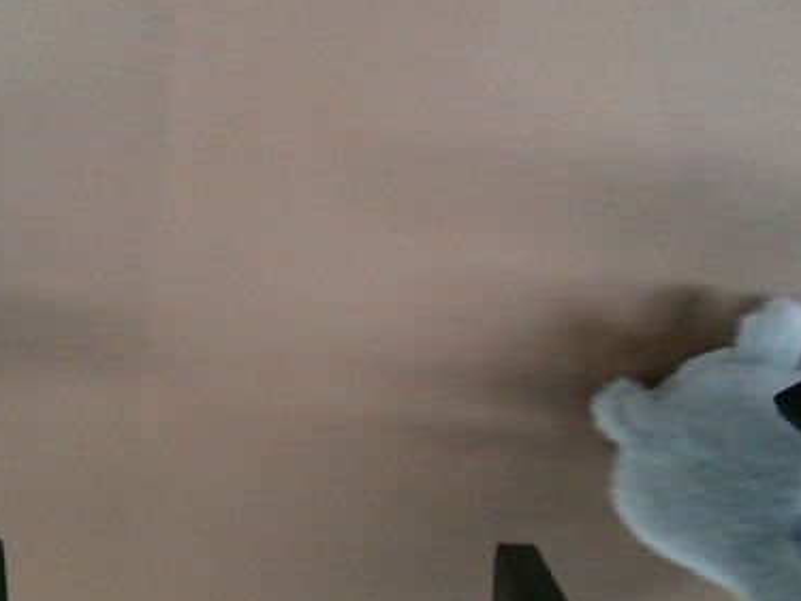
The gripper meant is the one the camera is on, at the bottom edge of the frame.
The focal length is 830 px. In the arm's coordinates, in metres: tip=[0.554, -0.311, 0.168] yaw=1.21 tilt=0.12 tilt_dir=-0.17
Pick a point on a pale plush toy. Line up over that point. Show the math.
Pale plush toy: at (718, 486)
Going straight down, the gripper lands at: (265, 345)
Offset right in the picture ≈ 0.160 m
Offset up in the picture ≈ -0.042 m
Picture right, in the arm's axes = (cos(yaw), sin(yaw)) = (cos(1.21), sin(1.21)) = (0.353, 0.936)
Picture up, in the arm's axes = (-sin(yaw), cos(yaw)) = (-0.936, 0.353)
Move = offset right × picture right + offset up × picture up = 0.160 × (0.353, 0.936) + (-0.042) × (-0.936, 0.353) = (0.096, 0.135) m
Goal = tip + move = (0.554, -0.311) + (0.096, 0.135) = (0.650, -0.176) m
Length of the move = √(0.096² + 0.135²) = 0.166 m
Lined up before moving (within 0.02 m)? 0.166 ≥ 0.02, so no
